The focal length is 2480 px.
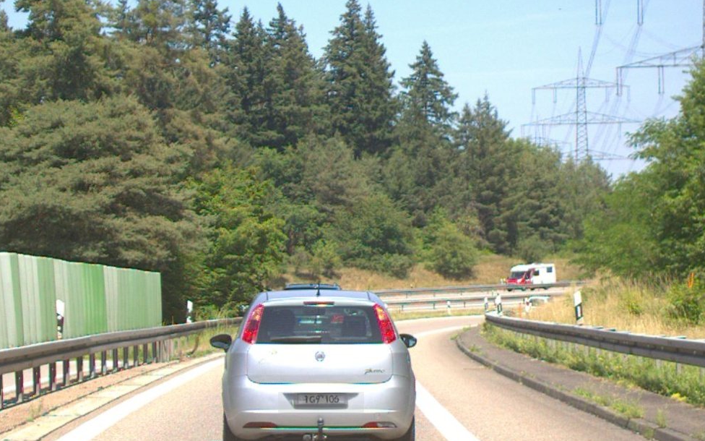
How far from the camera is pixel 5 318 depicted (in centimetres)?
2862

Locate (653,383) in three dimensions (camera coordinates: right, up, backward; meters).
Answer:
(4.03, -2.16, -33.22)

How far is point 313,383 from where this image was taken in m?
19.9

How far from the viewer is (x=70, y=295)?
3508 centimetres

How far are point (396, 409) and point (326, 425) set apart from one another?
0.57 meters

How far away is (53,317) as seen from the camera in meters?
33.0

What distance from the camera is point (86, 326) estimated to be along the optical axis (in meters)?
36.1

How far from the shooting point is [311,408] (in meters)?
19.7

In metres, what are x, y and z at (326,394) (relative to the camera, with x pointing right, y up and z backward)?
(-0.21, -1.39, -19.83)

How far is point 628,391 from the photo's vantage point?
32.9 metres

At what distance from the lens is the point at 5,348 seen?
92.5 feet

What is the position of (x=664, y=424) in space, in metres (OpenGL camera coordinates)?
(3.25, -2.10, -25.80)

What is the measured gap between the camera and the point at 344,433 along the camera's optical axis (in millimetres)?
19834
